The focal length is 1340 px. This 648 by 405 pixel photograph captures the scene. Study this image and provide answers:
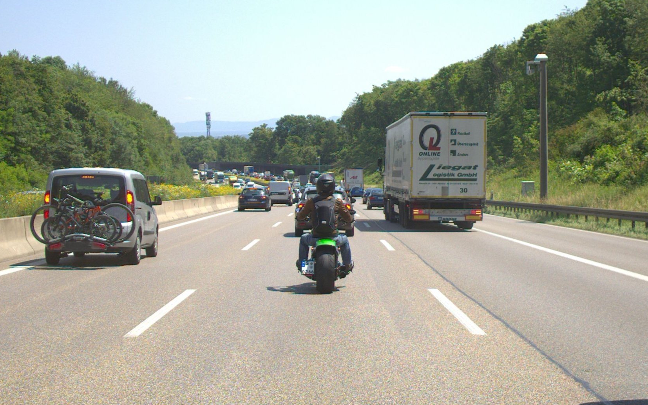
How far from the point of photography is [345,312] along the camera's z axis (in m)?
16.2

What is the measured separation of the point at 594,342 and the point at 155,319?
5.09 metres

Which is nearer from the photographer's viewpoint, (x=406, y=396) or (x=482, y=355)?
(x=406, y=396)

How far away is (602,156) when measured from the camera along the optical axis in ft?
258

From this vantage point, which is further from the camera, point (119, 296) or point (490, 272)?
point (490, 272)

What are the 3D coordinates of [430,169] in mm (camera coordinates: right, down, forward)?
(3525, -1087, 44219)

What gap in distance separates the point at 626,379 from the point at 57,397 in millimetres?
4463

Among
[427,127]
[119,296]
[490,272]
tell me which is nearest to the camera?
[119,296]

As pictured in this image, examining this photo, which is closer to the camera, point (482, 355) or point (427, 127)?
point (482, 355)

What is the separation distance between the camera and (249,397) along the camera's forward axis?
380 inches

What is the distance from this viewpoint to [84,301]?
17.6 meters

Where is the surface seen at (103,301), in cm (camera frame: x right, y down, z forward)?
(-290, 129, 1767)

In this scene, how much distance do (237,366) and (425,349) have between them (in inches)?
83.7

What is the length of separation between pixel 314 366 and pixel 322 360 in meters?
0.40

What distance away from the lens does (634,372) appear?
36.3 ft

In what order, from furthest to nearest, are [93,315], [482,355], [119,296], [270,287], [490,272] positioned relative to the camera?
[490,272], [270,287], [119,296], [93,315], [482,355]

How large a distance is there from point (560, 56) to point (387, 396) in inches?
2495

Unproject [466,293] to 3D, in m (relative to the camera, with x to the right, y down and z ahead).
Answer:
(2.02, 1.29, 19.03)

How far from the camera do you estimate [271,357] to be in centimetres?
1187

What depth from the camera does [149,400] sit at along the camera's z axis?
954cm

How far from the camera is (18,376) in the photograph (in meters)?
10.7

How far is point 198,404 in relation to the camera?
30.9 ft

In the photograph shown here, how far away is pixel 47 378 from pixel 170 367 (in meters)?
1.14
